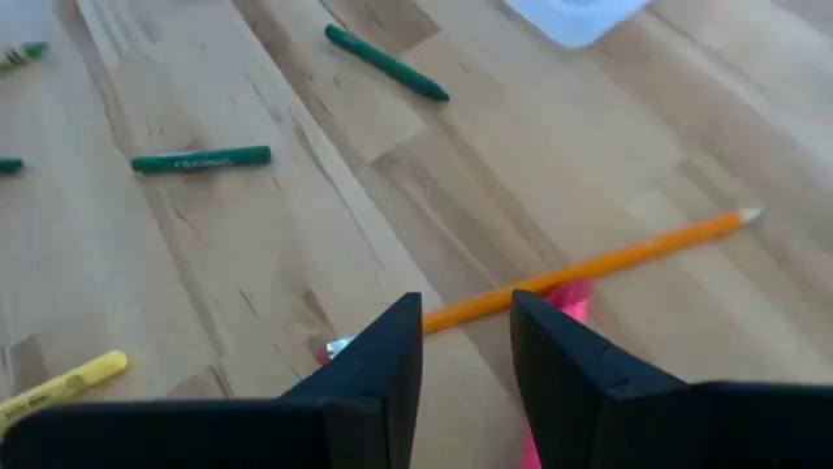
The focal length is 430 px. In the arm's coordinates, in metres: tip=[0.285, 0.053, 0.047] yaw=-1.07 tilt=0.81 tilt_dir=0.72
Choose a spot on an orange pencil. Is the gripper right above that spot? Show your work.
Orange pencil: at (490, 304)
Where the gripper would land: (487, 349)
Gap right in the image ≈ 0.002 m
Gap up in the image ≈ 0.017 m
Image right, in the arm's axes = (cos(yaw), sin(yaw)) = (cos(-1.07), sin(-1.07)) = (0.480, -0.877)
Image up, in the arm's axes = (-sin(yaw), cos(yaw)) = (0.877, 0.480)
Move = gap right · image right + gap up · image up = 0.002 · (0.480, -0.877) + 0.017 · (0.877, 0.480) = (0.016, 0.006) m
Target = tip + move = (0.285, 0.053) + (0.016, 0.006) = (0.301, 0.059) m
Distance to move = √(0.016² + 0.006²) = 0.017 m
Lined up (within 0.02 m)? 0.017 < 0.02, so yes
